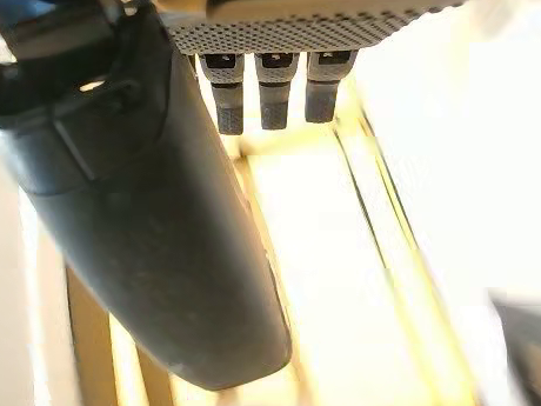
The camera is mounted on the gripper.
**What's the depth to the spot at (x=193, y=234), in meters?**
Looks like 0.065 meters.

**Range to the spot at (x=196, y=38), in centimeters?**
It's roughly 7.2 centimeters from the lens.

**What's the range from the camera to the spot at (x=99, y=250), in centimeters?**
The camera is 6.0 centimeters from the spot at (x=99, y=250).

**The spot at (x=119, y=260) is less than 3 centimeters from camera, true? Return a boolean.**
false

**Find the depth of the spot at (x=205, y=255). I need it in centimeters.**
About 6.9 centimeters from the camera.

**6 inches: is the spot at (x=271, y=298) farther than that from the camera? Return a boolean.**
false

